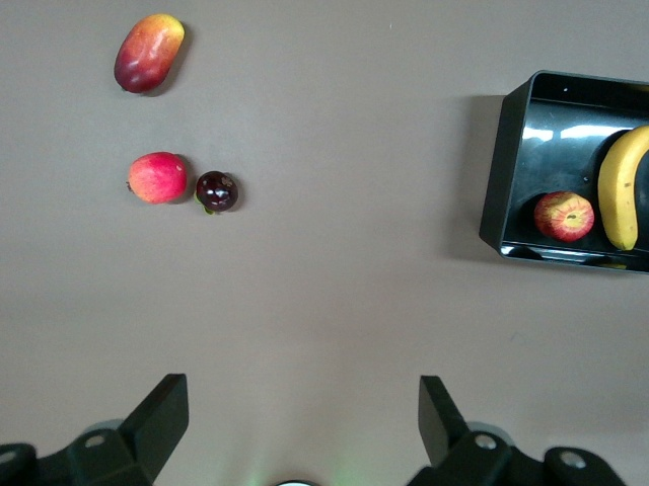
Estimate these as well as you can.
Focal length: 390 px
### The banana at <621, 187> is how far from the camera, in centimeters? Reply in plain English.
The banana at <621, 187> is at a depth of 56.7 centimeters.

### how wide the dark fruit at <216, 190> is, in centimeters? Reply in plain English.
The estimated width of the dark fruit at <216, 190> is 5.9 centimeters.

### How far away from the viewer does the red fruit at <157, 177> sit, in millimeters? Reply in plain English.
Along the camera's viewing axis, the red fruit at <157, 177> is 552 millimeters out.

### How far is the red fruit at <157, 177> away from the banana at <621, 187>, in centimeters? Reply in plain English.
The segment joining the red fruit at <157, 177> and the banana at <621, 187> has a length of 66.7 centimeters.

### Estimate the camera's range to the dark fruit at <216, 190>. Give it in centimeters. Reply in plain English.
Relative to the camera, the dark fruit at <216, 190> sits at a depth of 56.5 centimeters.

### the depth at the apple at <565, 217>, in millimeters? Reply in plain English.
The distance between the lens and the apple at <565, 217> is 551 millimeters.

